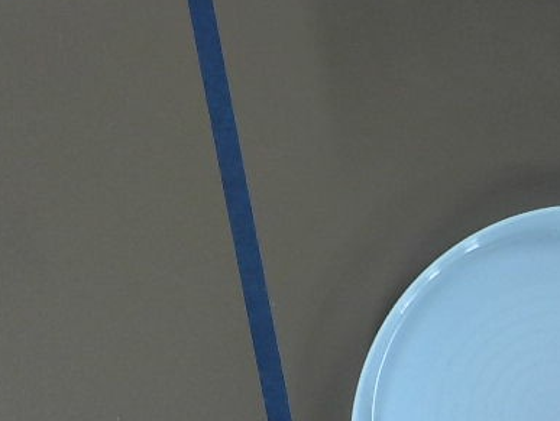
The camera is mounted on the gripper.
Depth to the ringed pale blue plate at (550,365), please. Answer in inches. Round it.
12 in
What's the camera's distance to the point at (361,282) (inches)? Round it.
12 in
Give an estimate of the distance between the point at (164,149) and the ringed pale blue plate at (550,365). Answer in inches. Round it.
7 in
